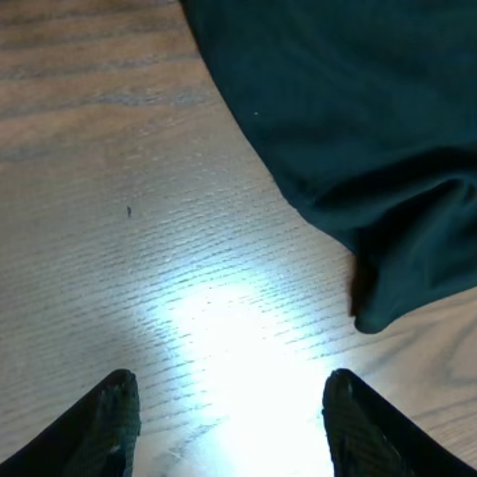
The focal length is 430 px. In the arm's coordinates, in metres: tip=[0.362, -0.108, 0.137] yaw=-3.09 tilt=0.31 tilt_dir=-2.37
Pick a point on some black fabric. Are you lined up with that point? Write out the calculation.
Black fabric: pixel (423, 107)
Going straight down, the gripper lands at: (169, 234)
Error right in the image ≈ 0.146 m
Error up in the image ≈ 0.069 m
Image right, in the arm's axes = (cos(yaw), sin(yaw)) = (cos(-3.09), sin(-3.09)) = (-0.999, -0.052)
Image up, in the arm's axes = (-sin(yaw), cos(yaw)) = (0.052, -0.999)
Move = error right * image right + error up * image up = 0.146 * (-0.999, -0.052) + 0.069 * (0.052, -0.999) = (-0.142, -0.077) m
New position = tip + move = (0.362, -0.108) + (-0.142, -0.077) = (0.220, -0.185) m
Distance to move = sqrt((-0.142)^2 + (-0.077)^2) = 0.162 m
Lined up (within 0.02 m)? 0.162 >= 0.02, so no
